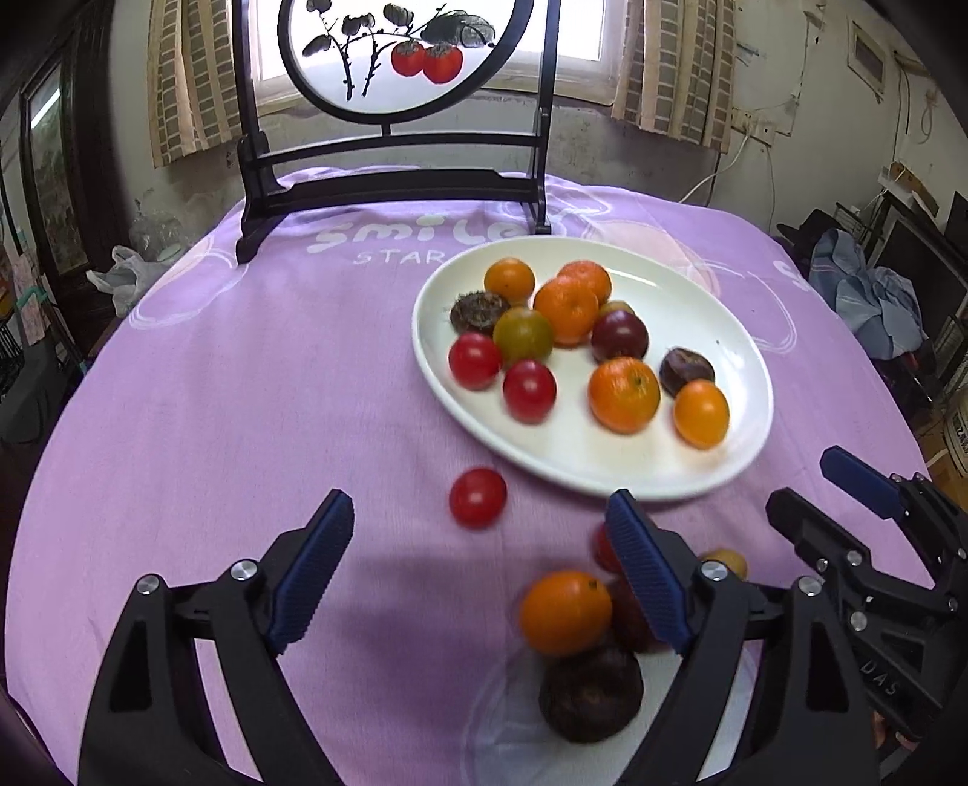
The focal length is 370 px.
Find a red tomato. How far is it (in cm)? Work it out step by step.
Position in the image: (478, 497)
Edges: (462, 527), (492, 468)
Apparent size = sqrt((492 - 462)^2 + (527 - 468)^2) = 66 px
True size ≈ 3.1 cm
Depth = focal length * true size / apparent size = 370 * 3.1 / 66 = 17.4 cm
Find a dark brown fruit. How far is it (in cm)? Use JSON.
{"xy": [591, 693], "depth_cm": 10.8}
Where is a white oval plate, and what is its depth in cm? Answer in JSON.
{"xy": [665, 312], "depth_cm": 28.5}
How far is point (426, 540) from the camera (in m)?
0.170
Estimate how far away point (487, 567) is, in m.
0.163
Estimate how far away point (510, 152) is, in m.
0.859
